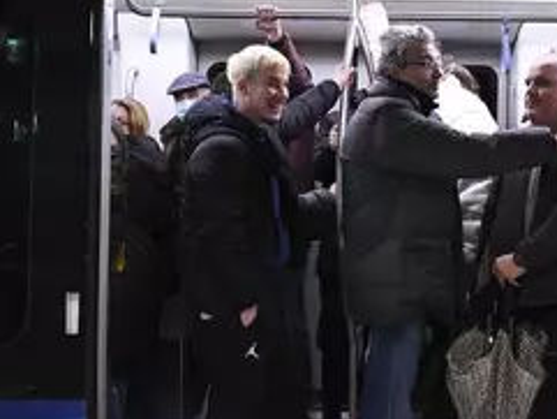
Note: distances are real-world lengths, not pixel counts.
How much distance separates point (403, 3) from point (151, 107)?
4.57ft

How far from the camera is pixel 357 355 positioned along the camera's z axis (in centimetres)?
496

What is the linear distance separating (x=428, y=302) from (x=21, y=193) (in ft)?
4.55

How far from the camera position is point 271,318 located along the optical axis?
411cm

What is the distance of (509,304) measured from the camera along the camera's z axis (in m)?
3.95

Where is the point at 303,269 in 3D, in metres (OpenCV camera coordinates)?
(0.11, 0.26, 4.94)

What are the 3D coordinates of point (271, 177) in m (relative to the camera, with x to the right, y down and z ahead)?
(-0.02, -0.12, 4.09)

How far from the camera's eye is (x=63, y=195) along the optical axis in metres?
3.42

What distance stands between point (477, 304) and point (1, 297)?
168 cm

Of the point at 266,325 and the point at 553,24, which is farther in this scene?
the point at 553,24

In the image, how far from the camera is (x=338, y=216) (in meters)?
4.44

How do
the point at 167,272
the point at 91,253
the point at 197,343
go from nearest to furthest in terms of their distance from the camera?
the point at 91,253
the point at 197,343
the point at 167,272

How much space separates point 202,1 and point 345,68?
2.53 ft

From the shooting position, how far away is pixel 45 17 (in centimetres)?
341

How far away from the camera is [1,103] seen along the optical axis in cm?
341

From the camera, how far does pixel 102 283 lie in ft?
11.7

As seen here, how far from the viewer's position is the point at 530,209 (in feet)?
13.0

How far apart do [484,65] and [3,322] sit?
285 cm

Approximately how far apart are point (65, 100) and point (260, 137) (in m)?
0.82

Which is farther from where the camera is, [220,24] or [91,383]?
[220,24]

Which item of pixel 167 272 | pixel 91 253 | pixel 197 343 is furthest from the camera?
pixel 167 272

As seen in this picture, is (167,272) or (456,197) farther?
(167,272)

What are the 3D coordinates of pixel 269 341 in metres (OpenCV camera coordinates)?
(-0.03, 0.47, 4.14)
